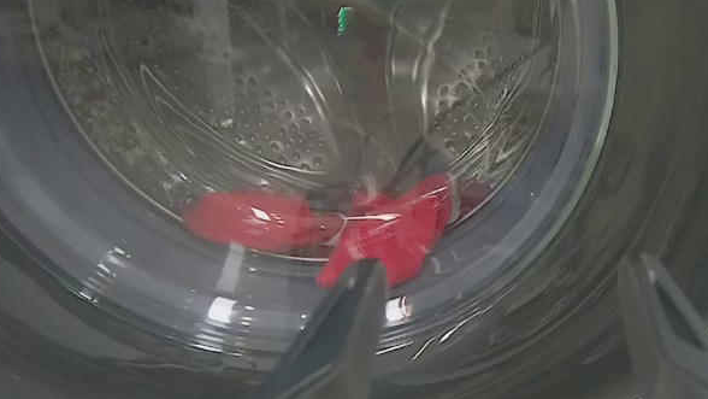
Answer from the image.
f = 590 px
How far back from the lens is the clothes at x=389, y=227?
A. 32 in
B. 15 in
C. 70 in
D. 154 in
B. 15 in

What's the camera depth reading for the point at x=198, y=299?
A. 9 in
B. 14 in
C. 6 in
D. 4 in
B. 14 in

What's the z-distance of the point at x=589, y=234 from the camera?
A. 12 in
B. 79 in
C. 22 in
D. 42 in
A. 12 in

